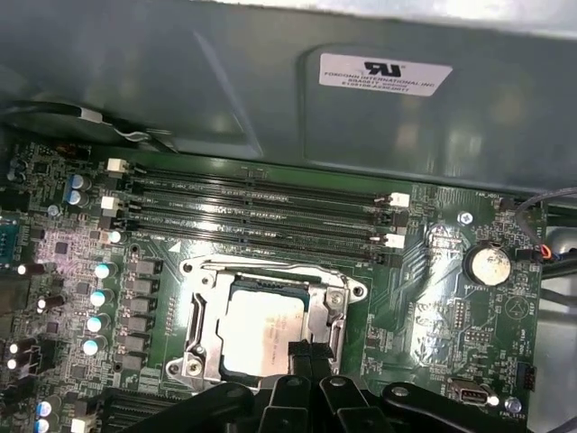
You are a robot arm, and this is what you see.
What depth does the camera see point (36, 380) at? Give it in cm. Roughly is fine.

It's about 20 centimeters away.

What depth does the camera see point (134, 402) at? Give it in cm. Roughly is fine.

It's about 19 centimeters away.

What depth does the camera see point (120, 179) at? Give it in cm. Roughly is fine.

It's about 19 centimeters away.

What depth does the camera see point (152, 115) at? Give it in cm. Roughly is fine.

It's about 15 centimeters away.

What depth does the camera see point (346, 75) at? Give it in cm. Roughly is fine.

It's about 9 centimeters away.

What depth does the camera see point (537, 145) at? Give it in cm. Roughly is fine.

It's about 12 centimeters away.

